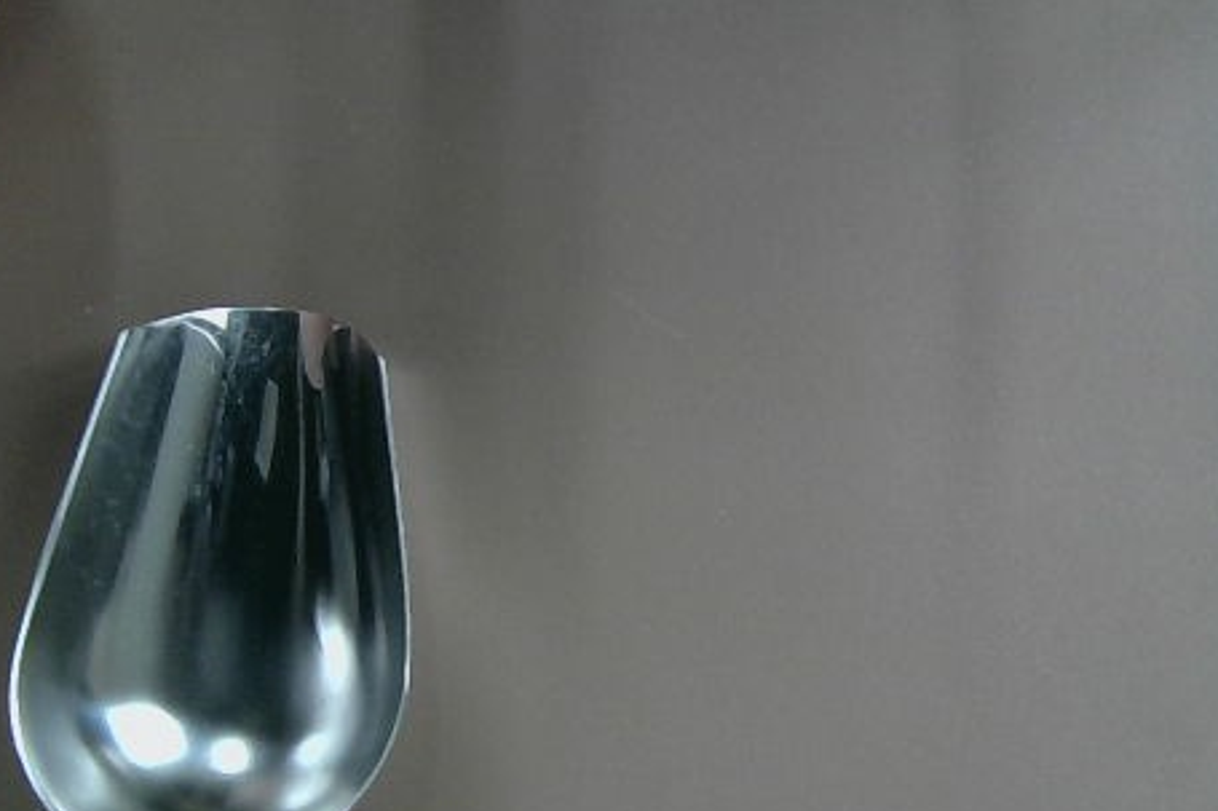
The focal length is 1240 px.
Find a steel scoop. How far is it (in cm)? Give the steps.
Location: (210, 673)
Endpoints: (15, 667), (374, 772)
Size in the image = √((374 - 15)² + (772 - 667)²) = 374 px
Physical size ≈ 9.3 cm
Depth = focal length · physical size / size in the image = 1240 · 9.3 / 374 = 30.8 cm
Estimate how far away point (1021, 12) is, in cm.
36.3
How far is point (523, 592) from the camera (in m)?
0.360
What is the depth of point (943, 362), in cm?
36.5
